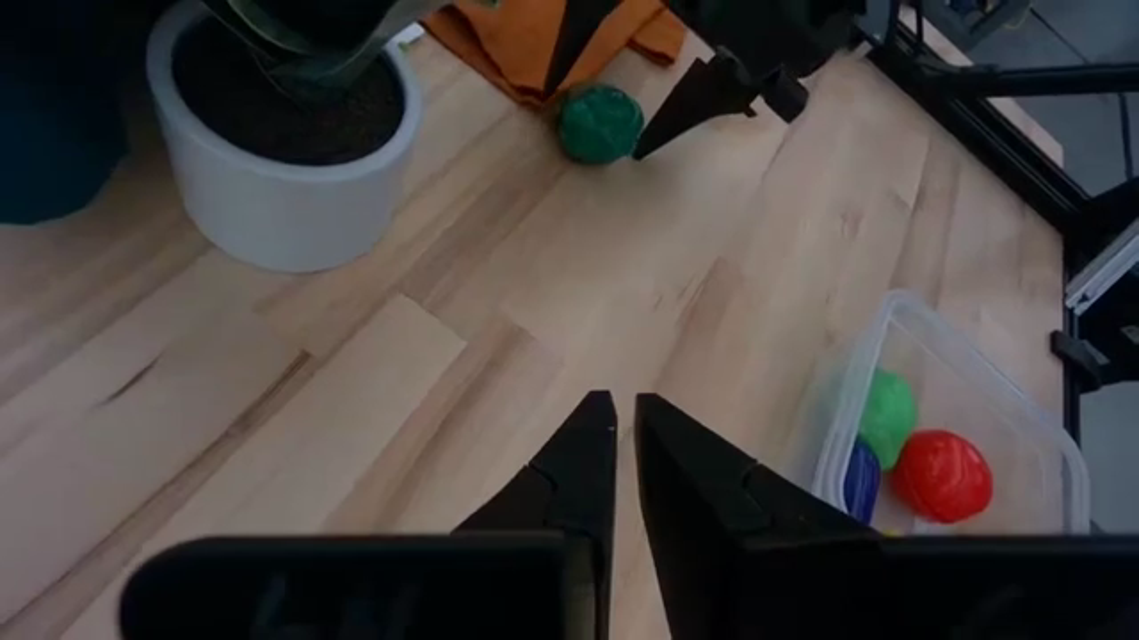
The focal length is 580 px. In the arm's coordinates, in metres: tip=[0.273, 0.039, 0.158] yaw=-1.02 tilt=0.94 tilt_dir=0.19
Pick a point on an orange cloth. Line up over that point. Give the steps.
Orange cloth: at (504, 36)
Where the gripper would land: (427, 548)
Offset right in the image ≈ 0.005 m
Offset up in the image ≈ 0.307 m
Image right, in the arm's axes = (cos(yaw), sin(yaw)) = (cos(-1.02), sin(-1.02)) = (0.523, -0.852)
Image up, in the arm's axes = (-sin(yaw), cos(yaw)) = (0.852, 0.523)
Move = offset right × image right + offset up × image up = 0.005 × (0.523, -0.852) + 0.307 × (0.852, 0.523) = (0.264, 0.156) m
New position = tip + move = (0.273, 0.039) + (0.264, 0.156) = (0.537, 0.195) m
Length of the move = √(0.264² + 0.156²) = 0.307 m
Lined up before moving (within 0.02 m)? 0.307 ≥ 0.02, so no
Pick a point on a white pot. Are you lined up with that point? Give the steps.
White pot: at (294, 216)
Where the gripper would land: (427, 548)
Offset right in the image ≈ -0.077 m
Offset up in the image ≈ 0.110 m
Image right, in the arm's axes = (cos(yaw), sin(yaw)) = (cos(-1.02), sin(-1.02)) = (0.523, -0.852)
Image up, in the arm's axes = (-sin(yaw), cos(yaw)) = (0.852, 0.523)
Move = offset right × image right + offset up × image up = -0.077 × (0.523, -0.852) + 0.110 × (0.852, 0.523) = (0.053, 0.123) m
New position = tip + move = (0.273, 0.039) + (0.053, 0.123) = (0.326, 0.162) m
Length of the move = √(0.053² + 0.123²) = 0.134 m
Lined up (within 0.02 m)? 0.134 ≥ 0.02, so no
